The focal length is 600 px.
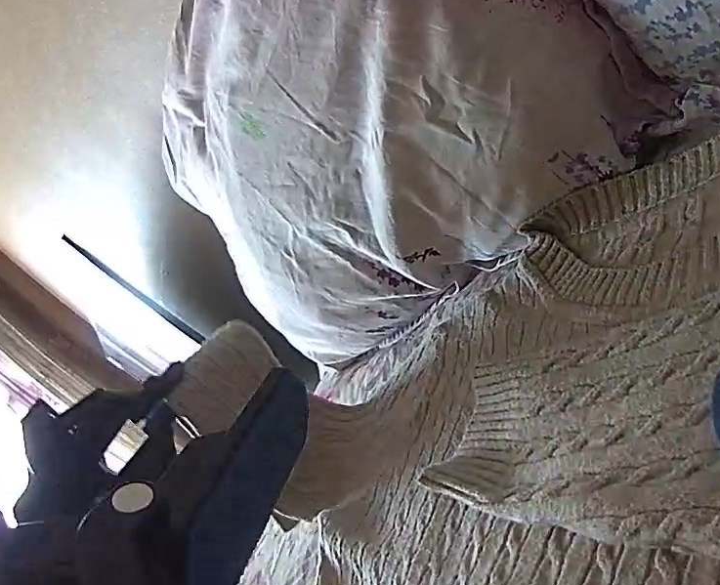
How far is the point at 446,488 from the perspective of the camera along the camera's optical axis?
303 millimetres

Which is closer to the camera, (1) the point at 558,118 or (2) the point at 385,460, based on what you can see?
(1) the point at 558,118

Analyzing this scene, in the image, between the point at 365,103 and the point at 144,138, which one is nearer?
the point at 365,103

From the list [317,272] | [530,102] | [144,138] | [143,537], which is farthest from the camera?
[144,138]

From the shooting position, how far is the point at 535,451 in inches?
10.05

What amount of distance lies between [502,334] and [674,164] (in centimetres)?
14.2

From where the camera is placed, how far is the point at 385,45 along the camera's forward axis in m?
0.302

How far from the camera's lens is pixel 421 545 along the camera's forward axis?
0.296m

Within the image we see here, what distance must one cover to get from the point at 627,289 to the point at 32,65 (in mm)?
1011

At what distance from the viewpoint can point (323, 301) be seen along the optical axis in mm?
529

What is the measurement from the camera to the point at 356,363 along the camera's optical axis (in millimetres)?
653

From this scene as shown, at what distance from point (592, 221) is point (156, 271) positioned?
48.66 inches

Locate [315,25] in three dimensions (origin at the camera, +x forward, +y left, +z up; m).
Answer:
(0.320, 0.031, 0.149)

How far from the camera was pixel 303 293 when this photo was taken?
537mm

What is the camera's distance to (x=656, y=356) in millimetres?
211

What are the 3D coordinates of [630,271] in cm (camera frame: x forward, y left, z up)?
(26.3, -12.6, 0.8)

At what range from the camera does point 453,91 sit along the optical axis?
301 millimetres

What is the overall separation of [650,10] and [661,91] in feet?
0.190

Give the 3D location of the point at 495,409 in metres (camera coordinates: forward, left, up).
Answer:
(0.311, -0.070, -0.063)

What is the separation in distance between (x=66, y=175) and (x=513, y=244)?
115.3 cm

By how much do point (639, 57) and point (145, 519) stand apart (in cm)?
30.3

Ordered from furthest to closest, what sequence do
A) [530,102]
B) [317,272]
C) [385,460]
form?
1. [317,272]
2. [385,460]
3. [530,102]

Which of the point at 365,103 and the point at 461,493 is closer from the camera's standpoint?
the point at 461,493
